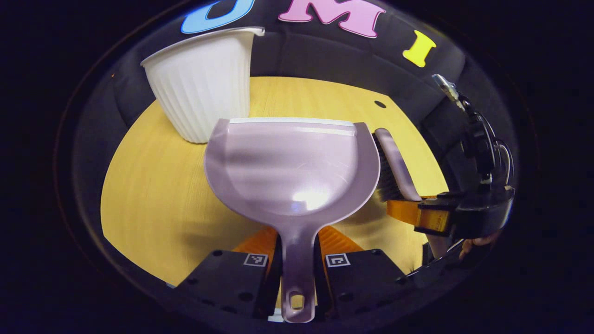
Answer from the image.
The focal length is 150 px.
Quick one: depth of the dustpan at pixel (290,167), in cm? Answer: about 16 cm
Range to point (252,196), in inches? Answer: about 6 in
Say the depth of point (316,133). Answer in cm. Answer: about 17 cm
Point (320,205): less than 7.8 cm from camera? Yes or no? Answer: no
